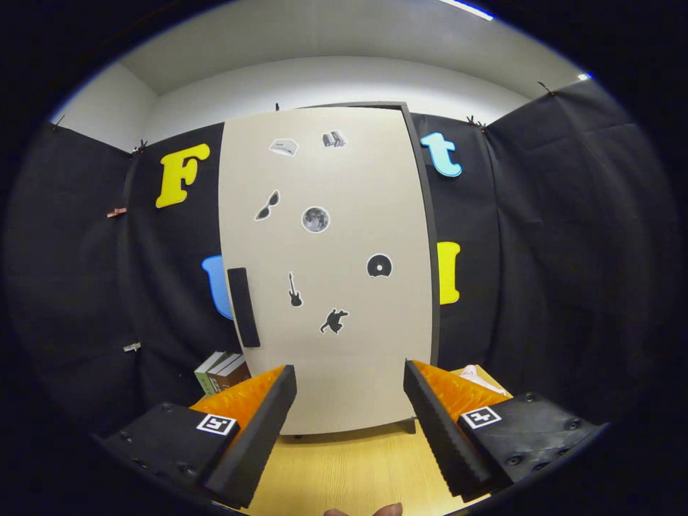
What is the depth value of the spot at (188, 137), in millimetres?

828 millimetres

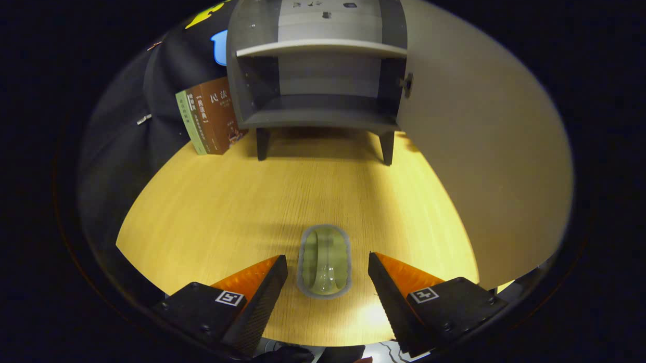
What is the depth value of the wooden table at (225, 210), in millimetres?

300 millimetres

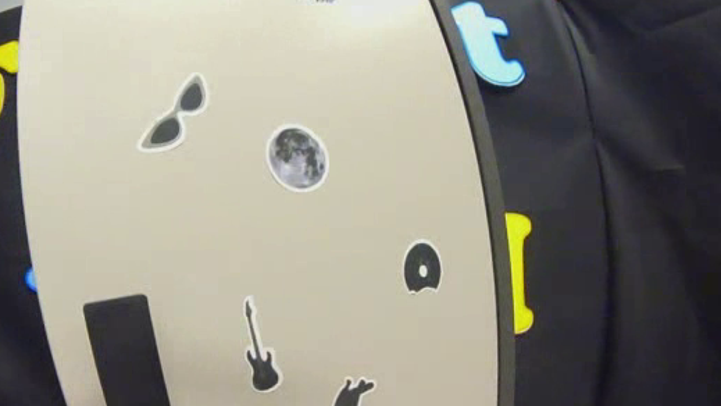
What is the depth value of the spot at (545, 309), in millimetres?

1098 millimetres

